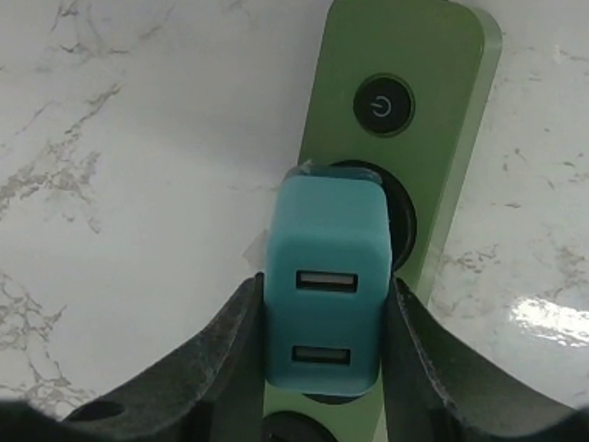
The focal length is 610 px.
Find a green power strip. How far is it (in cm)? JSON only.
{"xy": [408, 62], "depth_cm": 15.6}
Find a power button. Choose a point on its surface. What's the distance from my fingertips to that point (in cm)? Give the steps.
Where the fingertips would meet: pixel (323, 292), depth ≈ 14.9 cm
Power button: pixel (385, 104), depth ≈ 16.0 cm
Ahead = object depth - fingertip depth = 16.0 - 14.9 = 1.1 cm
Right of the fingertips ≈ 1.6 cm
Down from the fingertips ≈ -4.8 cm
Distance = √(ahead² + right² + down²) = √(1.1² + 1.6² + (-4.8)²) = 5.2 cm
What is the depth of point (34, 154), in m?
0.244
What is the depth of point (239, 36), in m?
0.209
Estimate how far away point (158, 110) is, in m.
0.224
